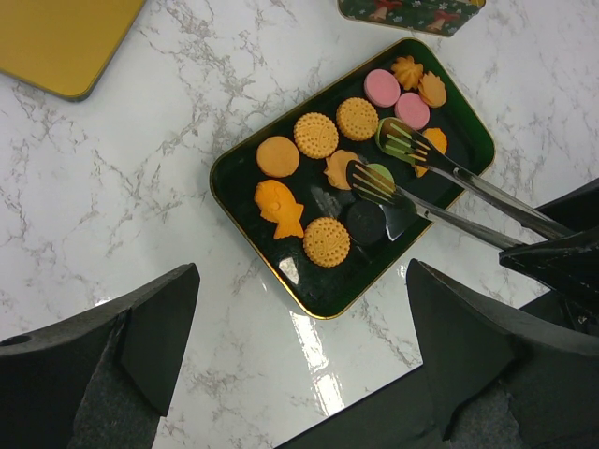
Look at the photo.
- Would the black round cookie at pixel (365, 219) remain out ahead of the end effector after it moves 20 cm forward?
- No
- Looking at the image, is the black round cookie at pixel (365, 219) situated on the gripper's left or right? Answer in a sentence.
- To line up with the black round cookie at pixel (365, 219), the gripper must shift right.
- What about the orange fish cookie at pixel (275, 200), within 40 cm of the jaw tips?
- Yes
